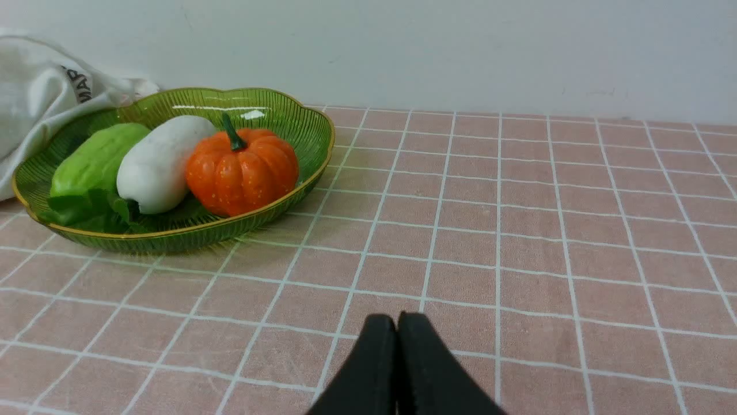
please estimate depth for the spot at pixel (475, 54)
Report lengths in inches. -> 21.2
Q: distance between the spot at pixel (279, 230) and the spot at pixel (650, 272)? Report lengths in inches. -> 10.6
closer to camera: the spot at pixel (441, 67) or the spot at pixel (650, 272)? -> spot at pixel (650, 272)
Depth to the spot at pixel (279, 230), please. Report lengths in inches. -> 16.1
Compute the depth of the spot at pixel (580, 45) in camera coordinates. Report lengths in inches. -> 20.2
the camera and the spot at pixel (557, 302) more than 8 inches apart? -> yes
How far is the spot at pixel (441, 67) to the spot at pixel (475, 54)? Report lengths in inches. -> 1.5
